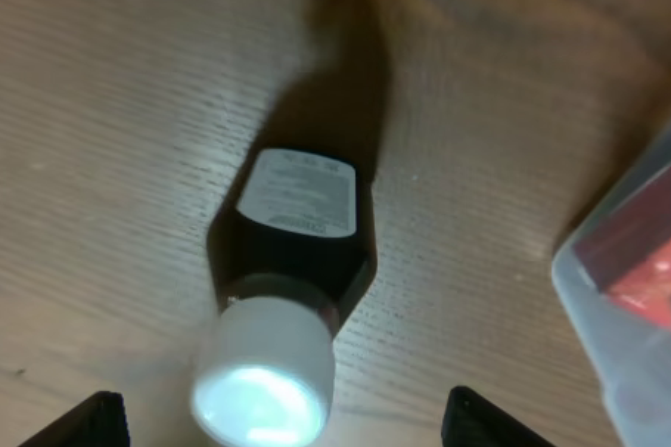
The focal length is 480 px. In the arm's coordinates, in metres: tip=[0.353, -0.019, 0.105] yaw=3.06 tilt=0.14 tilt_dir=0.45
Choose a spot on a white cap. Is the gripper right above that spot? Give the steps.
White cap: at (263, 385)
Spot straight below the gripper: (267, 409)
Gap right in the picture ≈ -0.001 m
Gap up in the picture ≈ 0.007 m
Picture right, in the arm's axes = (cos(yaw), sin(yaw)) = (cos(3.06), sin(3.06)) = (-0.997, 0.082)
Picture up, in the arm's axes = (-sin(yaw), cos(yaw)) = (-0.082, -0.997)
Move = gap right * picture right + gap up * picture up = -0.001 * (-0.997, 0.082) + 0.007 * (-0.082, -0.997) = (0.000, -0.007) m
Goal = tip + move = (0.353, -0.019) + (0.000, -0.007) = (0.353, -0.026) m
Length of the move = sqrt(0.000^2 + (-0.007)^2) = 0.007 m
Lined up (within 0.02 m)? 0.007 < 0.02, so yes
